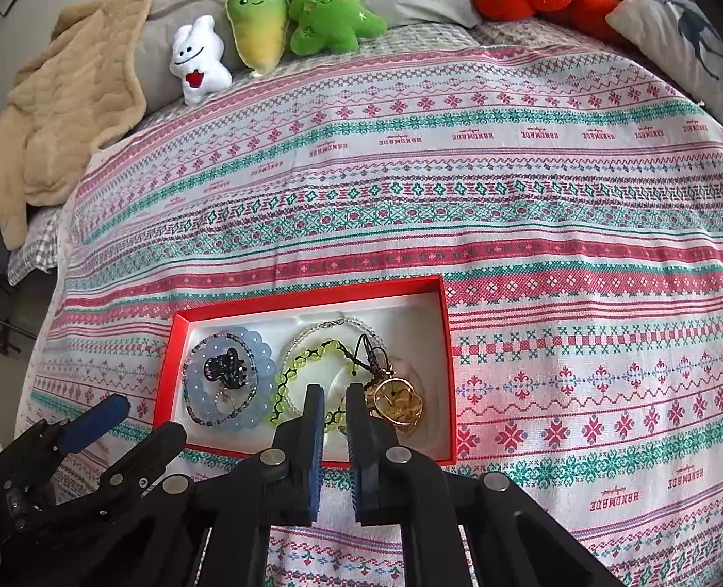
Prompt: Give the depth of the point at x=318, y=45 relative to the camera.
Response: 42.7 cm

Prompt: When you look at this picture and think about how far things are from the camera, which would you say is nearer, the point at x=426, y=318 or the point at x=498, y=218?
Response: the point at x=426, y=318

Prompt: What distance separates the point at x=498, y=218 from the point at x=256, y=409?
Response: 21.5 cm

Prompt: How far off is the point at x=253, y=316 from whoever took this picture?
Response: 19.5 cm

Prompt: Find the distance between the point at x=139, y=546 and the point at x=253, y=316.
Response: 16.3 cm

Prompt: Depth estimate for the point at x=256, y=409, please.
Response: 16.5 cm

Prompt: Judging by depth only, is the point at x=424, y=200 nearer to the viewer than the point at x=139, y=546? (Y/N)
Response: N

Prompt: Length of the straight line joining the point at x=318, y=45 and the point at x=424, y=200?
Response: 42.1 cm

